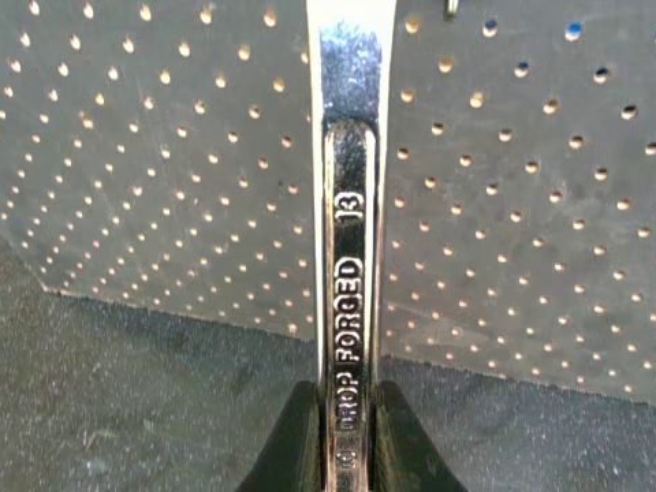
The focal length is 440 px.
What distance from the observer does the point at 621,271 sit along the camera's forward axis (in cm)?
20.1

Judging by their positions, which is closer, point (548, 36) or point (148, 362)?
point (548, 36)

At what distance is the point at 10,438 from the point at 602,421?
0.367 m

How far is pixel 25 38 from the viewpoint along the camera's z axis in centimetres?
19.9

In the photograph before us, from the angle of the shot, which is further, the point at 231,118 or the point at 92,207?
the point at 92,207

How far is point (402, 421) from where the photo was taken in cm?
7.8

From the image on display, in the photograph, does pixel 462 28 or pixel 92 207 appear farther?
pixel 92 207

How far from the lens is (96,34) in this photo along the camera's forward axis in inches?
7.34

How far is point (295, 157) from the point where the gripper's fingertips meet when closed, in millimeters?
132

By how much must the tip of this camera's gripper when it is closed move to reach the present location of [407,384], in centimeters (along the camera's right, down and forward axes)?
(5.0, 5.3, 18.6)

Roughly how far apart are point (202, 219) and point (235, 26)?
0.365ft

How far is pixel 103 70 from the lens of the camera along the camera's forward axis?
198mm

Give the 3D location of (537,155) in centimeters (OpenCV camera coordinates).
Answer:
(8.2, -3.6, 17.2)

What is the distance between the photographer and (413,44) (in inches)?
6.11

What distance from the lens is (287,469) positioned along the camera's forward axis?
0.066 meters

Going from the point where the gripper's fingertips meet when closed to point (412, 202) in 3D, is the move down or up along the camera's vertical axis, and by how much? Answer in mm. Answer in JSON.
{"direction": "up", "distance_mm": 56}

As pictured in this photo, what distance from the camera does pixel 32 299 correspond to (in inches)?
13.74

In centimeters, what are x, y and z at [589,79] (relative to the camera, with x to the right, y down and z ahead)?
(8.9, -5.6, 14.8)

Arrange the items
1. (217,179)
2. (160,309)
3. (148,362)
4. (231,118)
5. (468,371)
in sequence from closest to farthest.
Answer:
(231,118)
(217,179)
(468,371)
(148,362)
(160,309)

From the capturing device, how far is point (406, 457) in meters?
0.067

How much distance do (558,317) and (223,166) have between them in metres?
0.189

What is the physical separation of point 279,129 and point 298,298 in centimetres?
11.7

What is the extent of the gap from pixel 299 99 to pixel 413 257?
0.098 meters

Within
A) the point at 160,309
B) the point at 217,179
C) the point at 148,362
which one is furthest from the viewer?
the point at 160,309

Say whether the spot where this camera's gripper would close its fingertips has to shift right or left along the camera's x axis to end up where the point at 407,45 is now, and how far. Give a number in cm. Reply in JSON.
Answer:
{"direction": "right", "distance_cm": 2.7}

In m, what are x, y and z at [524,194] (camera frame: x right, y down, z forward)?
(0.083, -0.022, 0.185)

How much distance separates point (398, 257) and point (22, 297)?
12.05 inches
